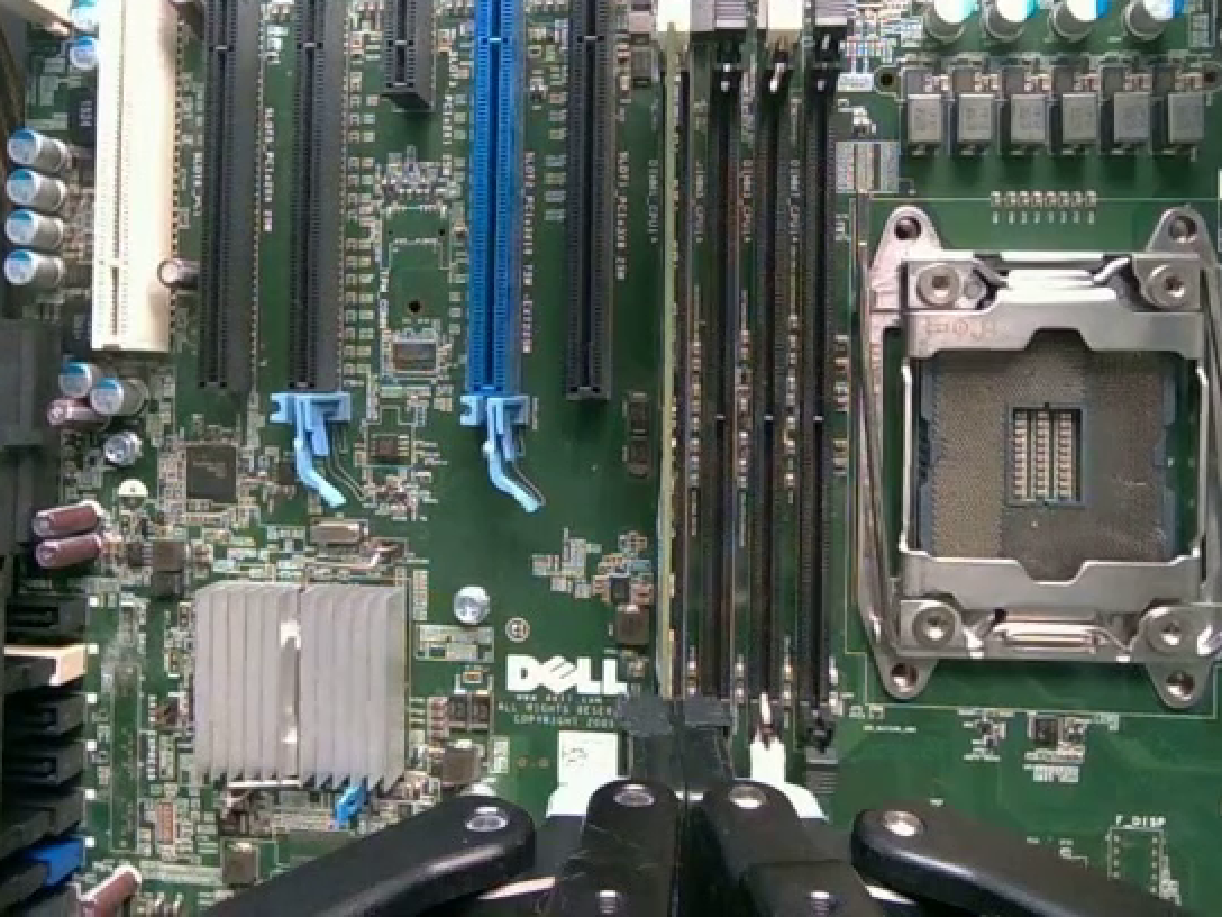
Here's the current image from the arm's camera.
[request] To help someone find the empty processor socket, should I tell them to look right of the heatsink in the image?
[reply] yes
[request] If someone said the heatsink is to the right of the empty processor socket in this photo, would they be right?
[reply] no
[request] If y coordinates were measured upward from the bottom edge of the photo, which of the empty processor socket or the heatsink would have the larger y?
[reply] the empty processor socket
